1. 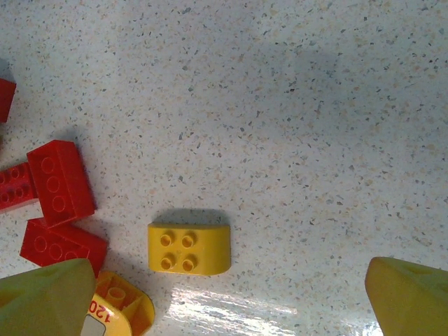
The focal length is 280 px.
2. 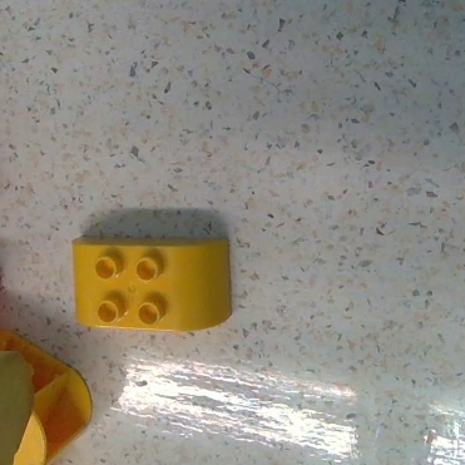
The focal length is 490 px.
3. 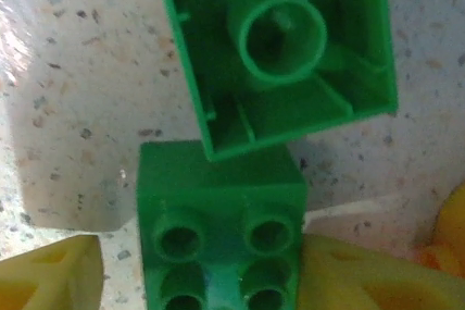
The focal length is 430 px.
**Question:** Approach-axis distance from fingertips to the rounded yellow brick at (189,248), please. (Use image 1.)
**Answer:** 7.5cm

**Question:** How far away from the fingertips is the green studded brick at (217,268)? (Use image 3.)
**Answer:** 1.1cm

